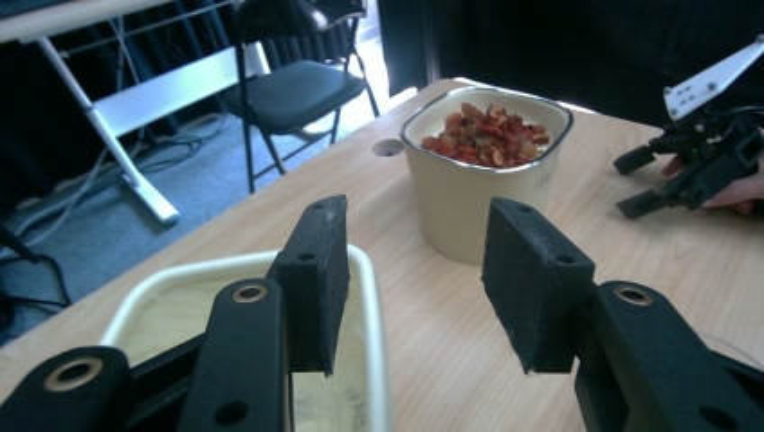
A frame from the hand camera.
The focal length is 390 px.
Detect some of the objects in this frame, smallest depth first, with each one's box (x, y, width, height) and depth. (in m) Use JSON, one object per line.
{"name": "beige container", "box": [101, 245, 292, 187], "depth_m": 0.259}
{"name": "beige container", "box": [402, 86, 171, 179], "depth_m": 0.364}
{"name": "black folding chair", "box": [225, 0, 153, 193], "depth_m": 1.181}
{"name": "white desk", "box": [0, 0, 238, 225], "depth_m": 1.621}

